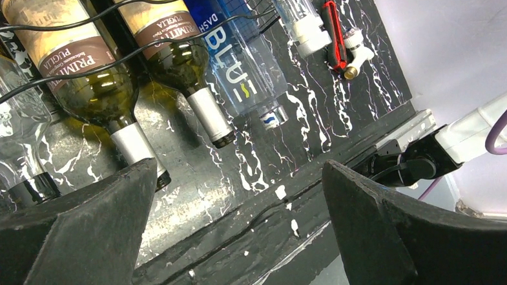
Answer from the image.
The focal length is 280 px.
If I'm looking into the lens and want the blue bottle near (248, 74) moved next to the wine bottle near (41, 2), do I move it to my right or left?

Right.

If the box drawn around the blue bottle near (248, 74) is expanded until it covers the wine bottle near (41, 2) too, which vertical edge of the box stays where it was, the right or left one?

Right.

